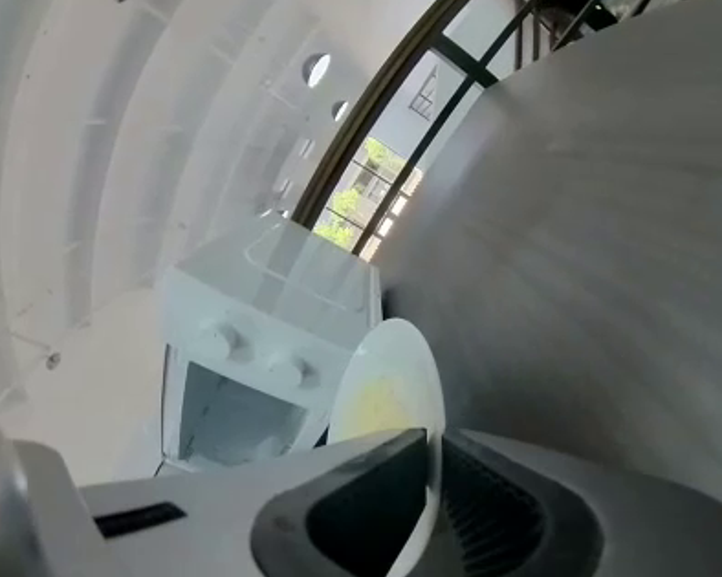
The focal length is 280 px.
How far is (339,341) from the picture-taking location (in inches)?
12.04

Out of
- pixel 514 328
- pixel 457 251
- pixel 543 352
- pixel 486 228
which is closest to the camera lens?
pixel 543 352

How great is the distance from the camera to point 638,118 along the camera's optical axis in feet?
0.41

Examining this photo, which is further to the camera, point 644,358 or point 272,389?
point 272,389

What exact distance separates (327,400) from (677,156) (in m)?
0.39

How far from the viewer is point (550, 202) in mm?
192

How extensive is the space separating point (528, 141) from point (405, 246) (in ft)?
1.04

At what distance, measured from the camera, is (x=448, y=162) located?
0.59 metres

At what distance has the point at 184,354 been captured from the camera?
12.17 inches

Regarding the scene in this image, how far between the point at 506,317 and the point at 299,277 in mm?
273

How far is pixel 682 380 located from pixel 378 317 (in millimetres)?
352

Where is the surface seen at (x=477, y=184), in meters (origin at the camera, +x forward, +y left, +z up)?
(0.366, -0.164, 0.156)

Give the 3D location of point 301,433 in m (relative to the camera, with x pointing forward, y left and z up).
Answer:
(0.413, 0.100, -0.223)

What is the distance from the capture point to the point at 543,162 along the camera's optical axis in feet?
0.74

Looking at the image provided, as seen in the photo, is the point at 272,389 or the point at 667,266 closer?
the point at 667,266

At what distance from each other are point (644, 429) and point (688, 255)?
0.09 metres

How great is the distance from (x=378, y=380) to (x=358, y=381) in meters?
0.02

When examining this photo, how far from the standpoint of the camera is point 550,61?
12.82 inches

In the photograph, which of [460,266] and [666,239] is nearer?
[666,239]

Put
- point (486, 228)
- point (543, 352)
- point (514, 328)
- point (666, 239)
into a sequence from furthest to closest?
point (486, 228)
point (514, 328)
point (543, 352)
point (666, 239)

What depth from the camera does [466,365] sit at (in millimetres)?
204

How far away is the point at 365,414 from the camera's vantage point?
16.4 centimetres

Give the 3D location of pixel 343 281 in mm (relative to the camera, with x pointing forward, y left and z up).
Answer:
(442, 28, 11)
